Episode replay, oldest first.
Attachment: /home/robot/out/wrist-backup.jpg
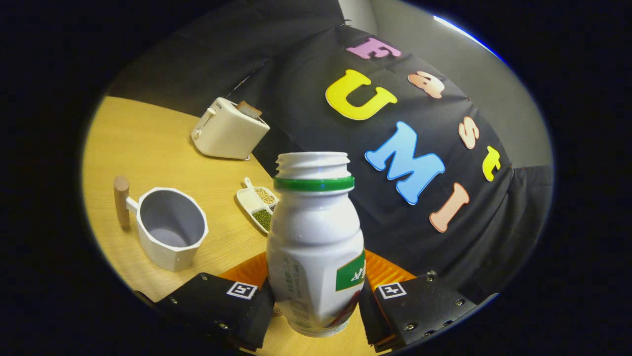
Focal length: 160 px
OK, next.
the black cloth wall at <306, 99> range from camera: 688 millimetres
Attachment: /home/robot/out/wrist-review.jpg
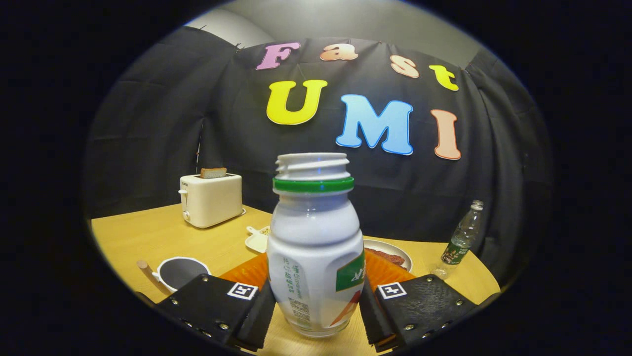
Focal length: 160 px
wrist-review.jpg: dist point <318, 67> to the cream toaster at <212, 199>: 856 millimetres
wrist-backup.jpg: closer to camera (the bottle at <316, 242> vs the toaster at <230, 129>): the bottle
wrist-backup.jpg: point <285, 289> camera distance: 72 millimetres
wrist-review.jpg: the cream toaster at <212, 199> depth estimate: 416 millimetres
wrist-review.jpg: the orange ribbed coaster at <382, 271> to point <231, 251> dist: 357 millimetres
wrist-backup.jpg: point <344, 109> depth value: 663 millimetres
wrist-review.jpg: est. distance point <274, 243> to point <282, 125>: 736 millimetres
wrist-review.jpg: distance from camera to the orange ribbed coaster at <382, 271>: 91 millimetres
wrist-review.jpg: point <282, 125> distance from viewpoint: 702 millimetres
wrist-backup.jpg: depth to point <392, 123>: 632 millimetres
